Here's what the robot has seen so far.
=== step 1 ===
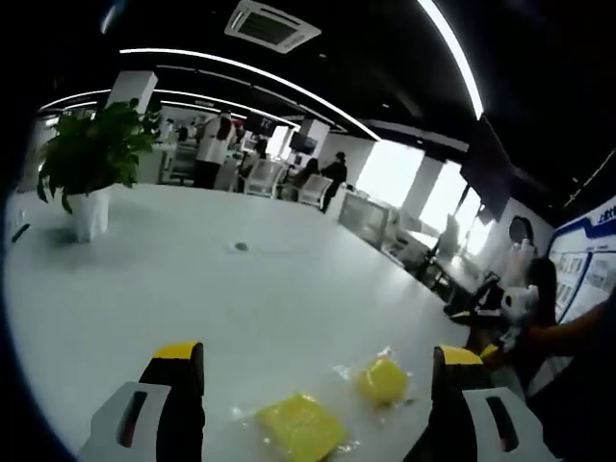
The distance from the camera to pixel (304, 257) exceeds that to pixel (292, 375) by 372 millimetres.
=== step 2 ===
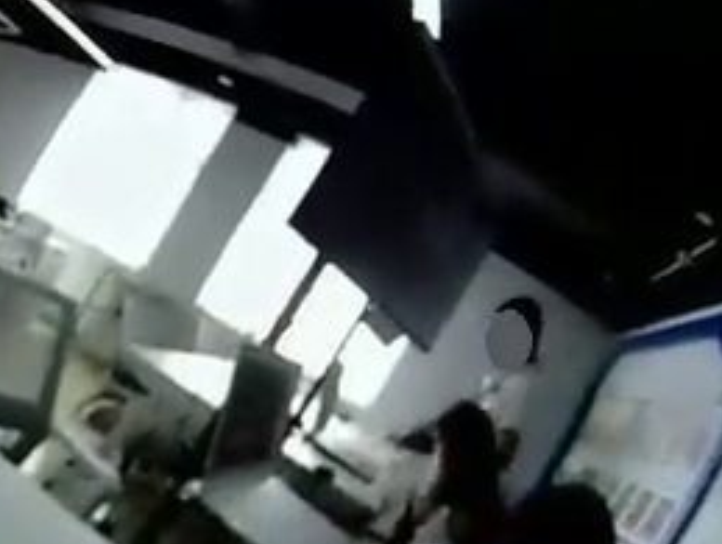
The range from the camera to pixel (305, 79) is 4143 millimetres.
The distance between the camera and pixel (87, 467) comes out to 1322 millimetres.
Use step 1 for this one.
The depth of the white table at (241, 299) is 364 millimetres.
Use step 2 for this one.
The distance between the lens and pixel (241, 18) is 3834 millimetres.
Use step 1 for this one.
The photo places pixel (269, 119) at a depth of 2764 millimetres.
